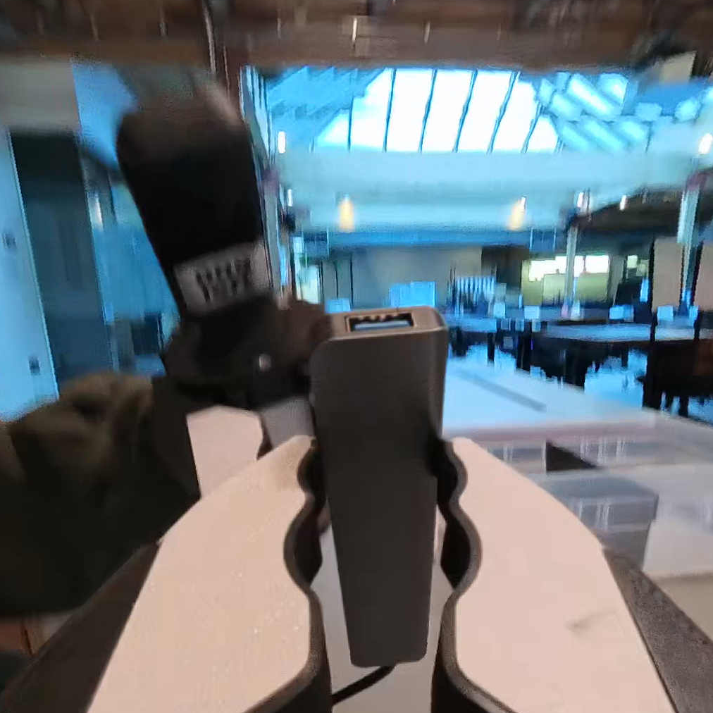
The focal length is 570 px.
As far as I can tell, point (401, 332) is 11 centimetres from the camera.
As the crow flies, point (273, 592) to point (89, 156) is 615 centimetres.
The depth of point (273, 592) is 8 centimetres.
